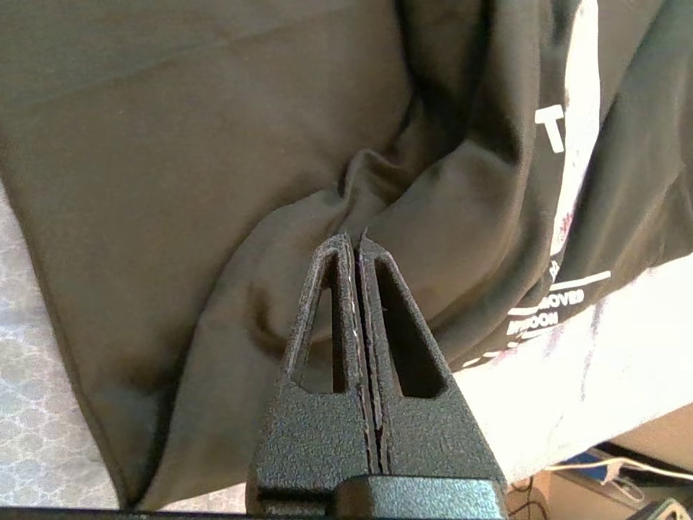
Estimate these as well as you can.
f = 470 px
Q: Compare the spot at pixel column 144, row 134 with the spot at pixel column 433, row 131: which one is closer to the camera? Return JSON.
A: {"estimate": "spot at pixel column 144, row 134"}
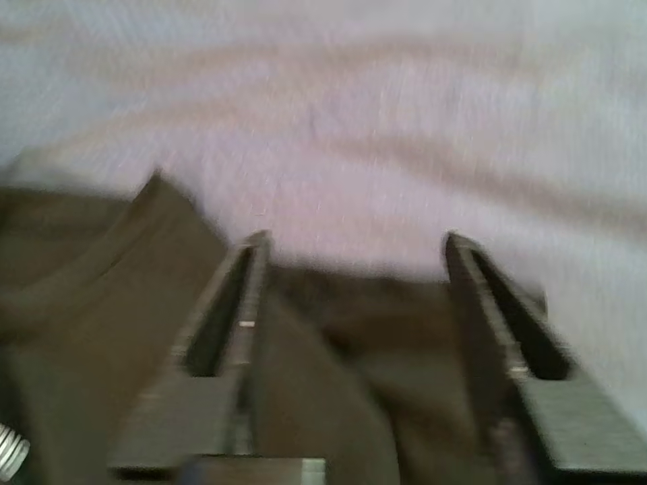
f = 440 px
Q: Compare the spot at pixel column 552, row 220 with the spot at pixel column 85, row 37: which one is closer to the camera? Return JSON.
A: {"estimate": "spot at pixel column 552, row 220"}
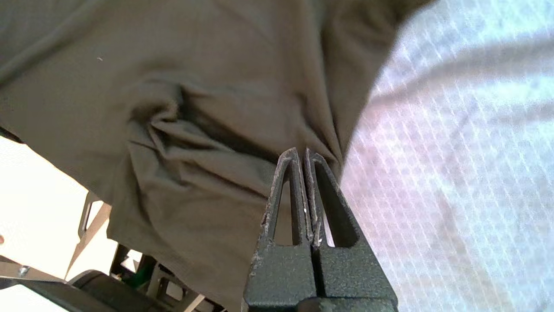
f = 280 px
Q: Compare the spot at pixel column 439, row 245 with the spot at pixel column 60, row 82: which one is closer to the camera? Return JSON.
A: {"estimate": "spot at pixel column 439, row 245"}
